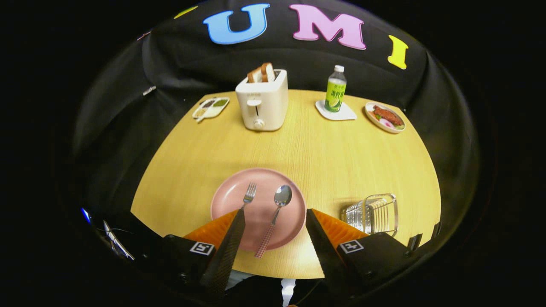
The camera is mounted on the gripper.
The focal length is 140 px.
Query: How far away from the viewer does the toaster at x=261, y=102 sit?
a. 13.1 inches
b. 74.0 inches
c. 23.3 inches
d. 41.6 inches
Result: a
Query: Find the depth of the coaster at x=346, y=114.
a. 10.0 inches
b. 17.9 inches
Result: b
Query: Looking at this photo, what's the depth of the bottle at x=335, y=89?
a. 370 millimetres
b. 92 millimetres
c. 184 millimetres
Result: a
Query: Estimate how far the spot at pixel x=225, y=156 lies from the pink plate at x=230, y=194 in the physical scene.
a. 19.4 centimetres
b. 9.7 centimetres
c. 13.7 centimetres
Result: c
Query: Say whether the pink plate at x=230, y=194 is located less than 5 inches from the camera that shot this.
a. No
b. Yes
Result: a
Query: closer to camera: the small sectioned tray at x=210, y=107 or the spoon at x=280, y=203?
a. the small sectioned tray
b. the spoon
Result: b
